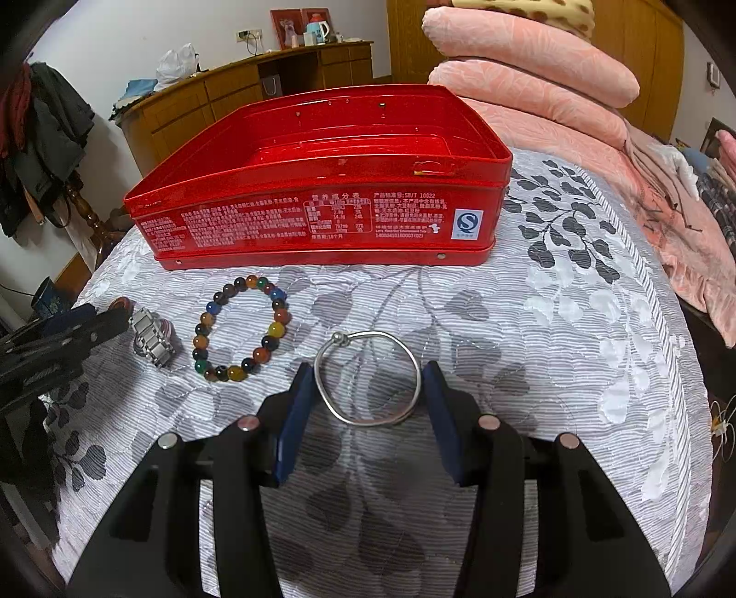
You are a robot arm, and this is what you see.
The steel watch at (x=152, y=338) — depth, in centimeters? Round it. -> 13 centimeters
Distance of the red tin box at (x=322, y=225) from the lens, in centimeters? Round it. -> 14 centimeters
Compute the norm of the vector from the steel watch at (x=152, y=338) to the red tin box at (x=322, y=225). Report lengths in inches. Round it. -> 5 inches
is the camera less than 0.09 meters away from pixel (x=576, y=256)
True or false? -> false
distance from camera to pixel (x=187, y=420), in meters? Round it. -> 0.11 meters
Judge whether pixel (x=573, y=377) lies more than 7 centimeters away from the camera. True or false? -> true
